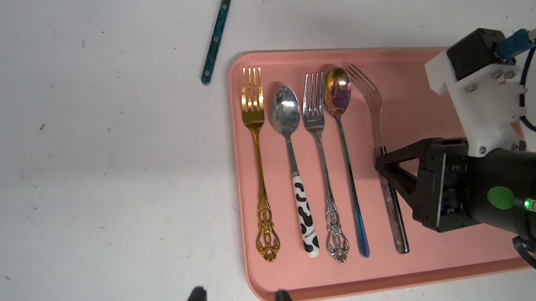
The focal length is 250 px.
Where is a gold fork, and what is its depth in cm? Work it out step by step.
Position in the image: (252, 121)
Endpoints: (248, 67), (270, 262)
Size in pixels = √((270 - 248)² + (262 - 67)²) = 196 px
True size ≈ 21.4 cm
Depth = focal length × true size / size in pixels = 250 × 21.4 / 196 = 27.3 cm
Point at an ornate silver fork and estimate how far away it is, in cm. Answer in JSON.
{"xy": [315, 121], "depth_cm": 30.4}
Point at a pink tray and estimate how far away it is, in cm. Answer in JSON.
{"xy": [450, 260], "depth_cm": 29.1}
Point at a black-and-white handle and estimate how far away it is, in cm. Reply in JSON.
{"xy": [305, 217], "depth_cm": 27.2}
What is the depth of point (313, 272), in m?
0.273
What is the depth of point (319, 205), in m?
0.289
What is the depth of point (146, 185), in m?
0.275
